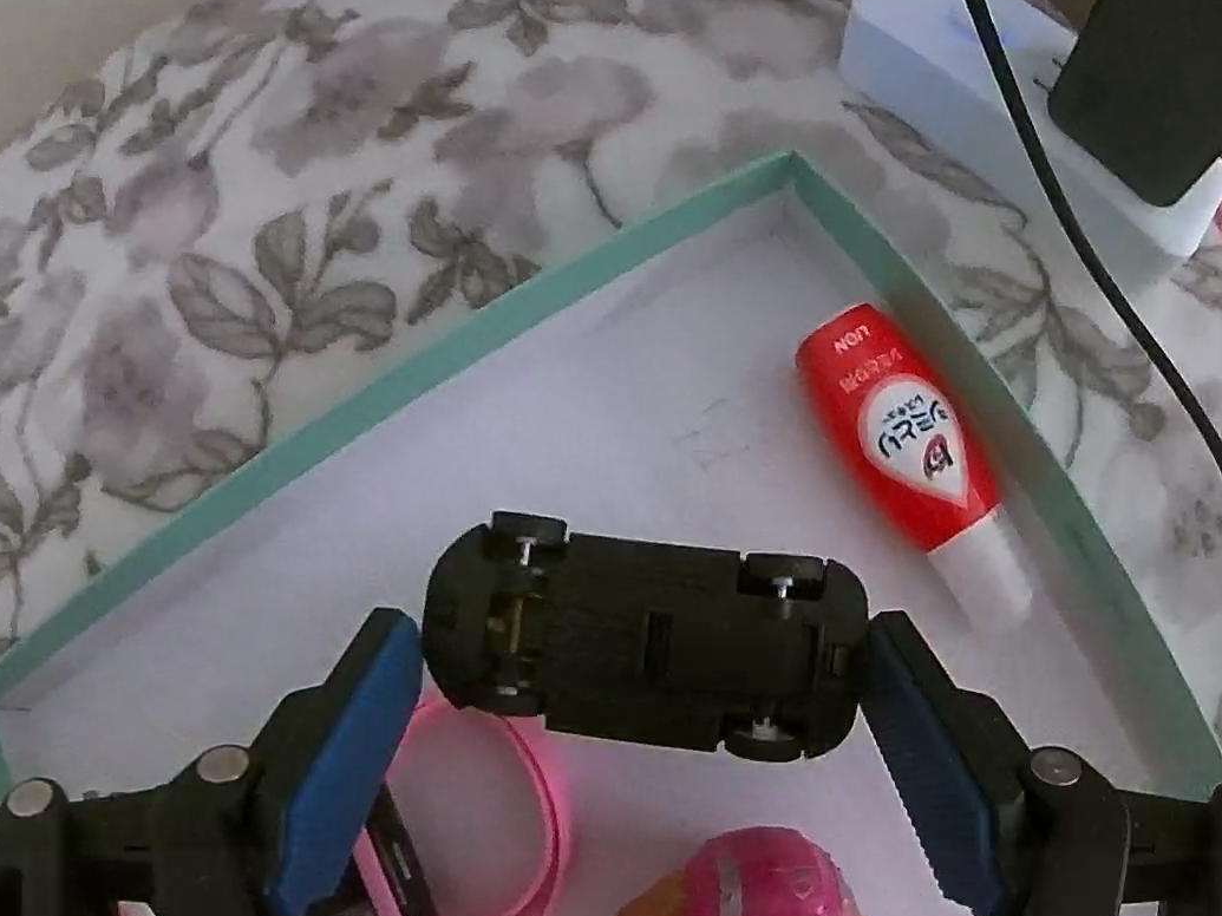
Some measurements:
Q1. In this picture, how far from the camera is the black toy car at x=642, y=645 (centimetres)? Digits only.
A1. 10.2

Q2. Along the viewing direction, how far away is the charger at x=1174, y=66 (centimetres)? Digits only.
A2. 10.5

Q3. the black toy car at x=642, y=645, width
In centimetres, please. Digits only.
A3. 3.1

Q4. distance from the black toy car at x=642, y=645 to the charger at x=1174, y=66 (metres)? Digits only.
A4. 0.153

